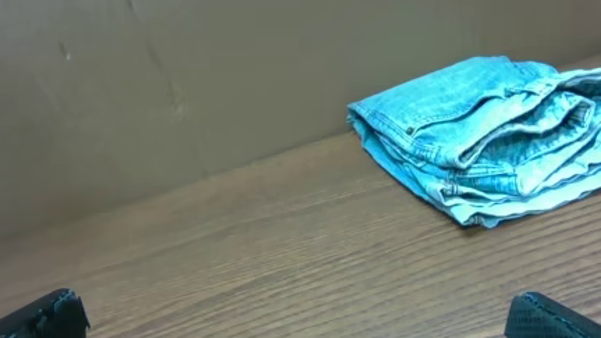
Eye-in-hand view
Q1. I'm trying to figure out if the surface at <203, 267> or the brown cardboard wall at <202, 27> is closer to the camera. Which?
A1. surface at <203, 267>

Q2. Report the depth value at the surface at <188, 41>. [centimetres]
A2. 55.3

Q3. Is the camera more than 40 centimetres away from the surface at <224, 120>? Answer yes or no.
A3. Yes.

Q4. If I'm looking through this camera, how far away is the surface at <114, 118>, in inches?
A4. 23.4

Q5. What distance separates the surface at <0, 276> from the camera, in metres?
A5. 0.573

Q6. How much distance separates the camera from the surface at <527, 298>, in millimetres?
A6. 89

